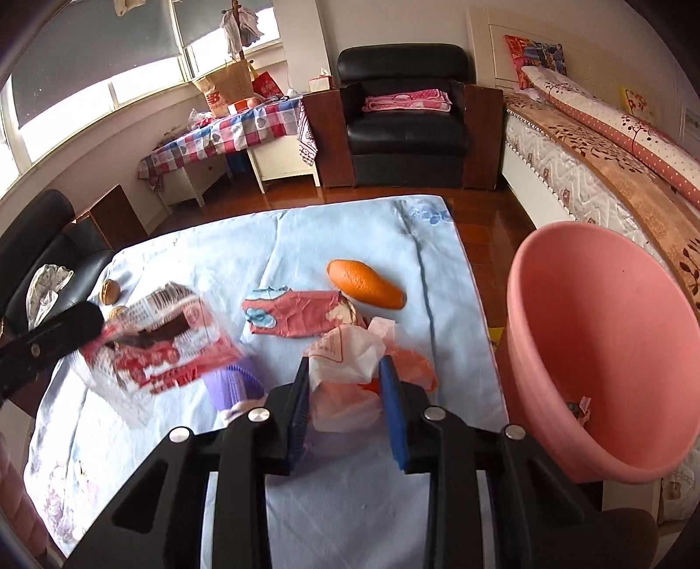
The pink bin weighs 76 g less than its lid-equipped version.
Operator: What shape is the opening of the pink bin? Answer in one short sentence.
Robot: The opening of the pink bin is rounded.
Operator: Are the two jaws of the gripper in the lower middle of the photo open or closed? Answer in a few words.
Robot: Open, with a gap between them
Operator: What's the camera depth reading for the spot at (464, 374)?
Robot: 0.144 meters
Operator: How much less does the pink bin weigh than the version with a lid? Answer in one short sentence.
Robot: It weighs 76 g less.
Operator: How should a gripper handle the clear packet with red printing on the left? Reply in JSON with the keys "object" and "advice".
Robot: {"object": "clear packet with red printing", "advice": "Pinch it firmly by an edge, since it is thin and flexible."}
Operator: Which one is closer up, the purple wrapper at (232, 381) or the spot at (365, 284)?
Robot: the purple wrapper
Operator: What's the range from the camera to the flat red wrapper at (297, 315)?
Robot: 0.181 meters
